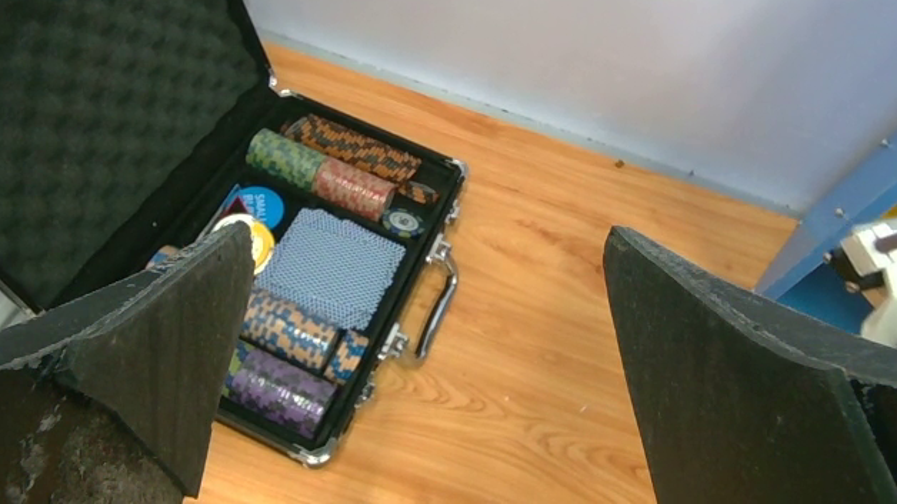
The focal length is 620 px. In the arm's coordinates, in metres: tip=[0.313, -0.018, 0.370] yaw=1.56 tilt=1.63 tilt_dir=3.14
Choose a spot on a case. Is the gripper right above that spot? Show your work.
Case: pixel (30, 133)
Where the gripper would land: below the image
Gap right in the image ≈ -0.234 m
Gap up in the image ≈ 0.204 m
Image right, in the arm's axes = (cos(yaw), sin(yaw)) = (cos(1.56), sin(1.56)) = (0.011, 1.000)
Image up, in the arm's axes = (-sin(yaw), cos(yaw)) = (-1.000, 0.011)
Move = gap right × image right + gap up × image up = -0.234 × (0.011, 1.000) + 0.204 × (-1.000, 0.011) = (-0.207, -0.232) m
Target = tip + move = (0.313, -0.018) + (-0.207, -0.232) = (0.106, -0.250) m
Distance to move = √((-0.207)² + (-0.232)²) = 0.311 m
Lined up (within 0.02 m)? 0.311 ≥ 0.02, so no
